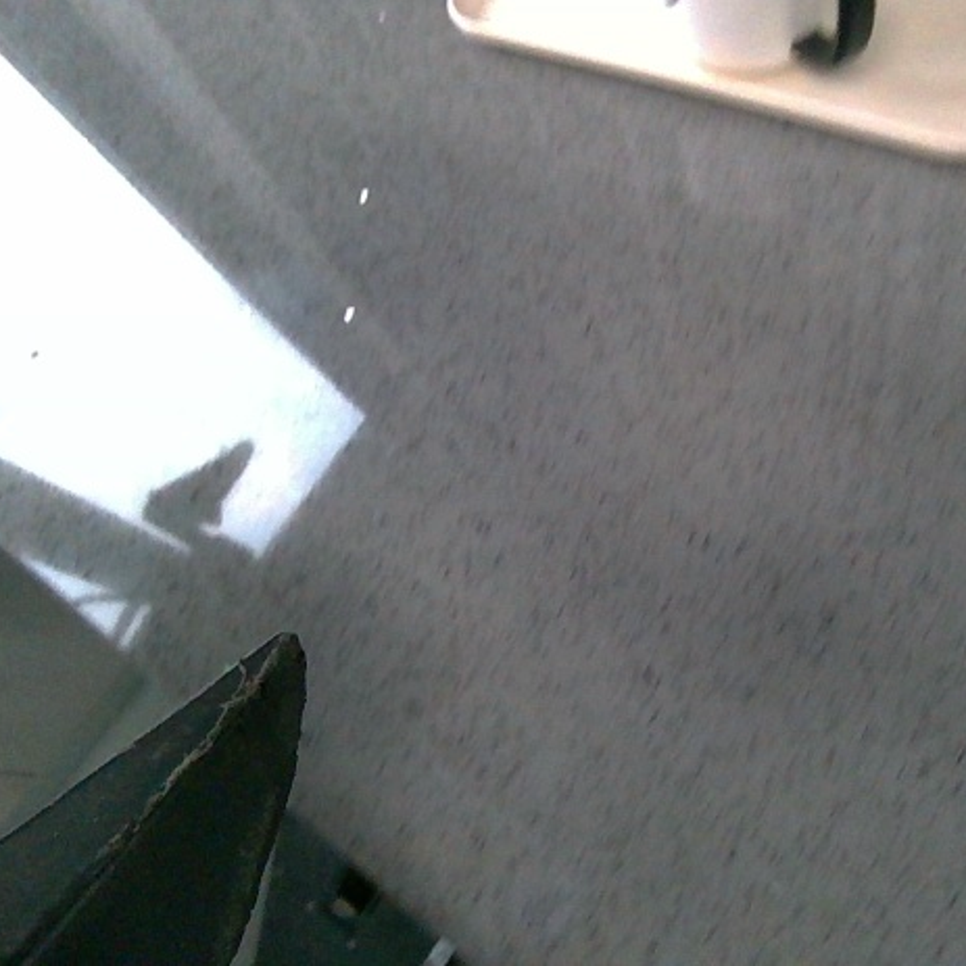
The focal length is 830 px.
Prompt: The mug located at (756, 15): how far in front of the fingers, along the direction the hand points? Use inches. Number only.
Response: 12.8

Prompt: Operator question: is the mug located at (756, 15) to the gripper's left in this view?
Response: no

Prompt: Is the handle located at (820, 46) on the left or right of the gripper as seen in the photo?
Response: right

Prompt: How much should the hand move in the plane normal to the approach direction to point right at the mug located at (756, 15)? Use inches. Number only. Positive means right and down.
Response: (2.5, -2.5)

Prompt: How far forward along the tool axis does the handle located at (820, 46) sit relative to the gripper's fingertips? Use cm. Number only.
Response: 32.5

